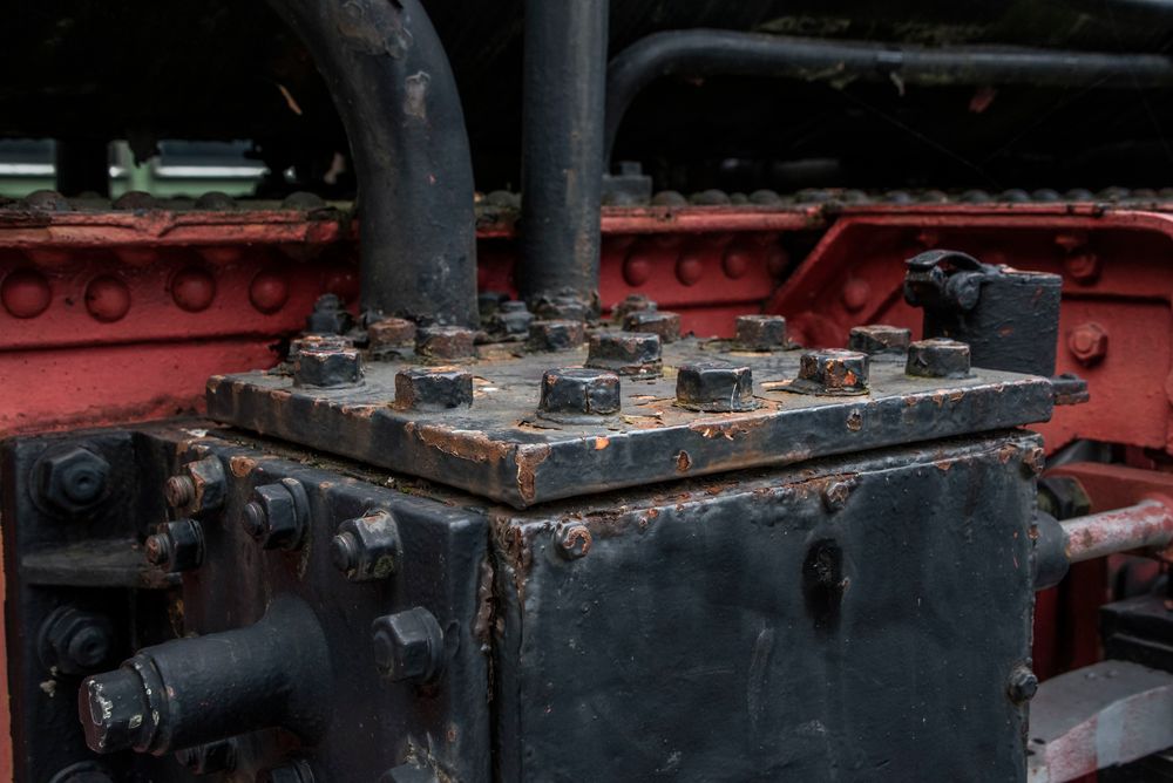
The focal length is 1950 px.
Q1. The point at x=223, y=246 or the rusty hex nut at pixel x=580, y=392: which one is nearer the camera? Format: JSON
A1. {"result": "rusty hex nut at pixel x=580, y=392"}

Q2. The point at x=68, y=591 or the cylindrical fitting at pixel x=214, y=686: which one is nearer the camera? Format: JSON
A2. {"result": "cylindrical fitting at pixel x=214, y=686"}

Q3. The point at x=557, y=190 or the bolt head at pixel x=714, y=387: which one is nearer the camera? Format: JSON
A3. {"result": "bolt head at pixel x=714, y=387"}

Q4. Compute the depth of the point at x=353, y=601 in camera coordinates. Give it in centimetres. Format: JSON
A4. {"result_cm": 96.5}

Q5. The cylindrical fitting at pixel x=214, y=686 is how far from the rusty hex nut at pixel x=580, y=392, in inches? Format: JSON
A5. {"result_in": 9.3}

